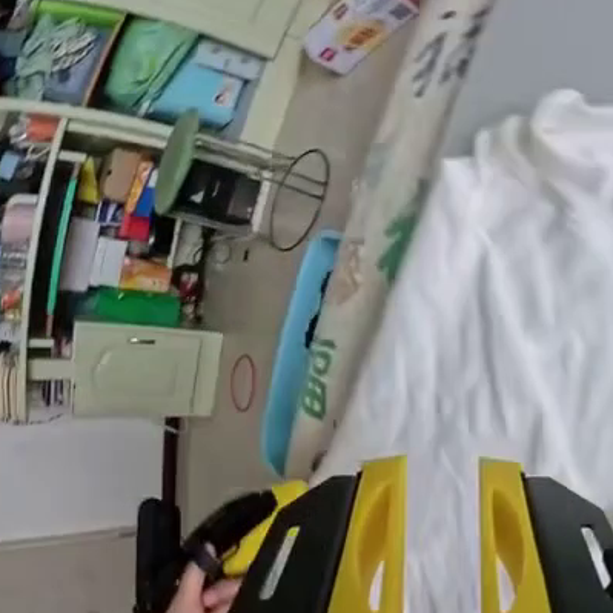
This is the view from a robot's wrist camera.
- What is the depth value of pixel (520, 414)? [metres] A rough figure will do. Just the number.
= 0.27
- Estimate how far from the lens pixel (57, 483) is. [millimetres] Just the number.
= 2611
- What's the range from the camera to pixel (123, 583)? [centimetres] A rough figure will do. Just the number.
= 228
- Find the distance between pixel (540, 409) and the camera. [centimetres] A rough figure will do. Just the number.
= 25
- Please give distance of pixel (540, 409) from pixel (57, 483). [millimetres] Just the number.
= 3149
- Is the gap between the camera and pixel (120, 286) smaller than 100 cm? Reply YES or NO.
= NO.
